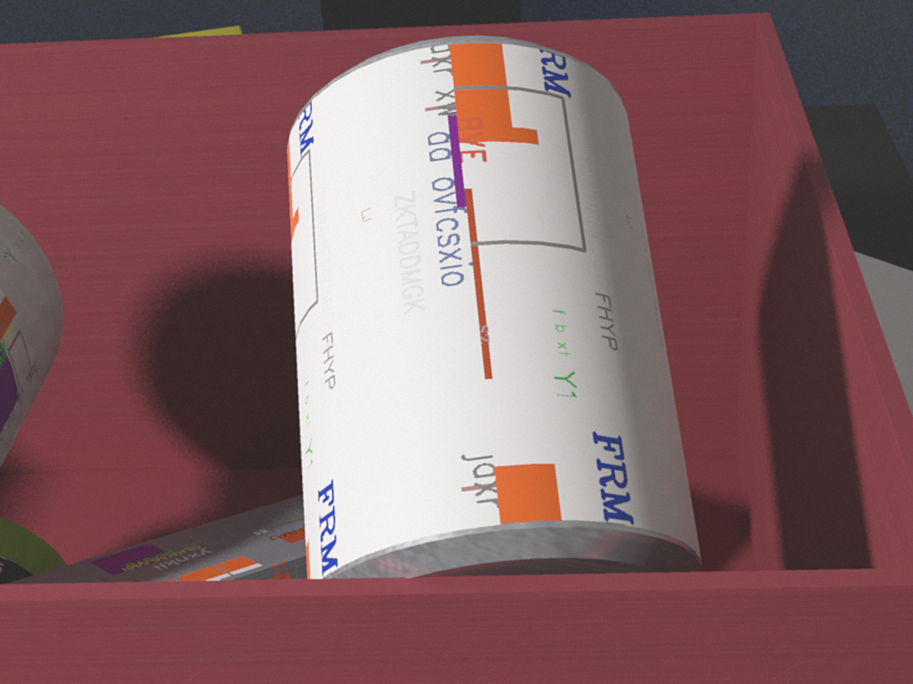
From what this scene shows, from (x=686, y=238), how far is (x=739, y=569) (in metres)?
0.110

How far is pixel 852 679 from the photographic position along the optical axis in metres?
0.270

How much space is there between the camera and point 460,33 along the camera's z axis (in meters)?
0.478

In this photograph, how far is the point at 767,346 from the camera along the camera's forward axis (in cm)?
46.9

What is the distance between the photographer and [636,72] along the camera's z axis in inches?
19.02

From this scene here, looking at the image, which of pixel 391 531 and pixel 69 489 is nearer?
pixel 391 531

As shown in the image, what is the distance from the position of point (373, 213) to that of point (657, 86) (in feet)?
0.701

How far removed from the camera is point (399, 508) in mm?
268

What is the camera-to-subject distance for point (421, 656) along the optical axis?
271mm

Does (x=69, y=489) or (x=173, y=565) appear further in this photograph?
(x=69, y=489)

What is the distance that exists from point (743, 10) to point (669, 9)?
0.127 metres

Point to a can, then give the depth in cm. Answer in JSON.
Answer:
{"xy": [479, 324], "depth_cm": 27.8}

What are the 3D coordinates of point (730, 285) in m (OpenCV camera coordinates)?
(0.092, -0.019, 0.523)

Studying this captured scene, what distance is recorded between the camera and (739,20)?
473 millimetres

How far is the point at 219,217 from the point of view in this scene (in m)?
0.517

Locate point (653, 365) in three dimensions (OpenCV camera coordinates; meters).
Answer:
(0.037, 0.004, 0.293)

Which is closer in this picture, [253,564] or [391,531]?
[391,531]
